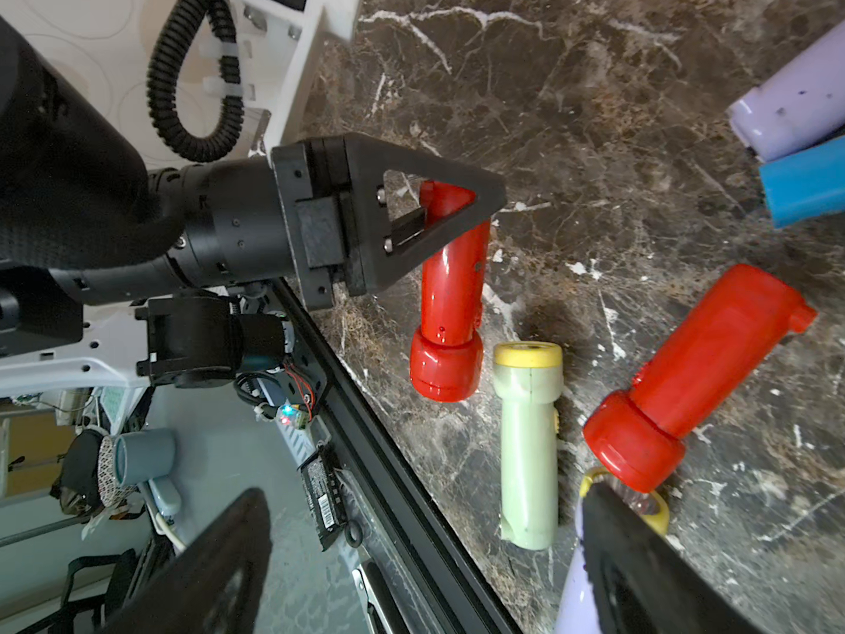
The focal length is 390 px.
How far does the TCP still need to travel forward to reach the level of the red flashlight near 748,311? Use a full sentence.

To be level with the red flashlight near 748,311, the gripper must still advance 4.0 inches.

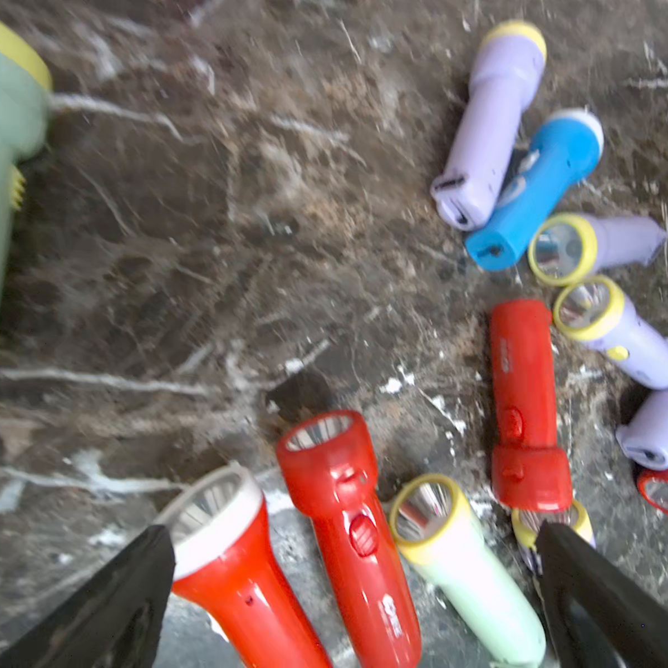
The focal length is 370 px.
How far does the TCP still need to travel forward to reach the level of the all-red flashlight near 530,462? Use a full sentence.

To be level with the all-red flashlight near 530,462, the gripper must still advance 4.1 inches.

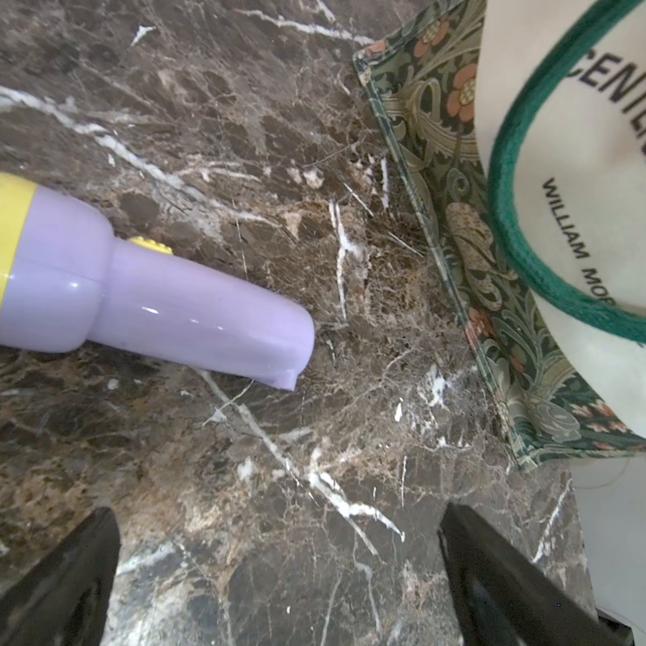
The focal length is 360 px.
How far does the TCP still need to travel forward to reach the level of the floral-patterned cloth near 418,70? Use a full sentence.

To be level with the floral-patterned cloth near 418,70, the gripper must still advance 9.1 inches.

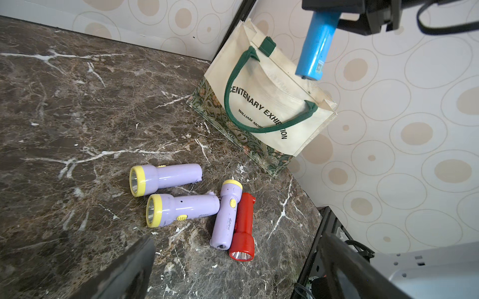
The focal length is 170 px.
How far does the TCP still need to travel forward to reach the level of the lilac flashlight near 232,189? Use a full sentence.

To be level with the lilac flashlight near 232,189, the gripper must still advance 8.2 inches.

